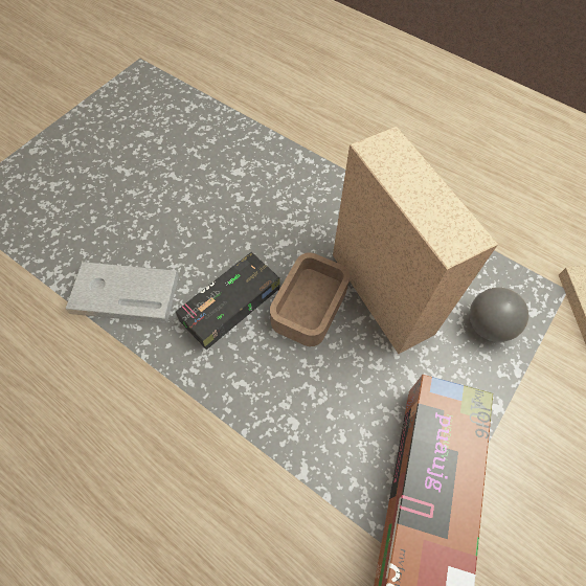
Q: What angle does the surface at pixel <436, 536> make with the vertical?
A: approx. 90°
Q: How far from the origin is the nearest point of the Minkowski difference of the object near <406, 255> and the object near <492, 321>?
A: approx. 1 in
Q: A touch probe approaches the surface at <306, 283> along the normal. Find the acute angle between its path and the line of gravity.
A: approx. 0°
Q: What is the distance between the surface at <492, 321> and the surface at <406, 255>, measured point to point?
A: approx. 5 in
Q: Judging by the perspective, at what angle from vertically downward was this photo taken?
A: approx. 28°
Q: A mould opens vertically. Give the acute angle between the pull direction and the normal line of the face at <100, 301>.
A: approx. 0°
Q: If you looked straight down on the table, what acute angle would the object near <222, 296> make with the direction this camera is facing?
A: approx. 45°
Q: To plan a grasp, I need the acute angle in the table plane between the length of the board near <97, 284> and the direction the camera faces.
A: approx. 85°
